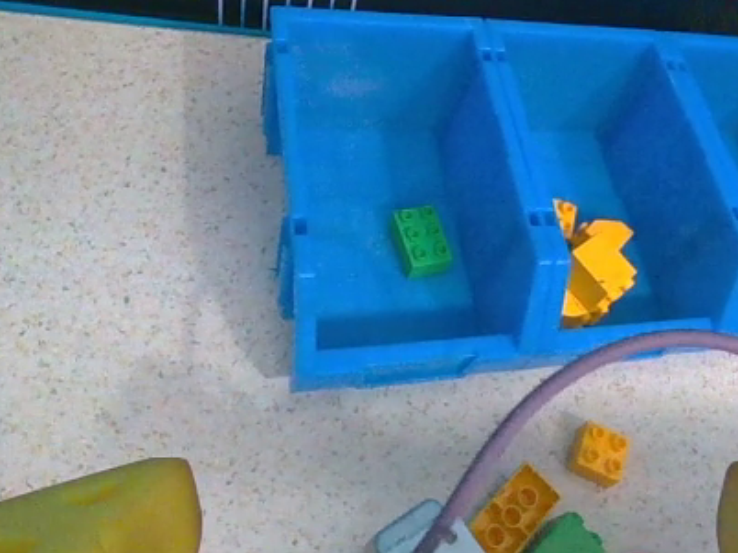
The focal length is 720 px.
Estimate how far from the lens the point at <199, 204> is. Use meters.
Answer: About 0.53 meters
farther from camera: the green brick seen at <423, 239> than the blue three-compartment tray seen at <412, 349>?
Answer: Yes
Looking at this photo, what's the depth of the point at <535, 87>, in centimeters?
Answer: About 56 centimeters
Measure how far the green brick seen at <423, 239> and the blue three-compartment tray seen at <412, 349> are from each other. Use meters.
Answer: About 0.11 meters
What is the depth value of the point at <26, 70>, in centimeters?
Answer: About 55 centimeters
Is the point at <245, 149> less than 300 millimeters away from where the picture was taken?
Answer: No
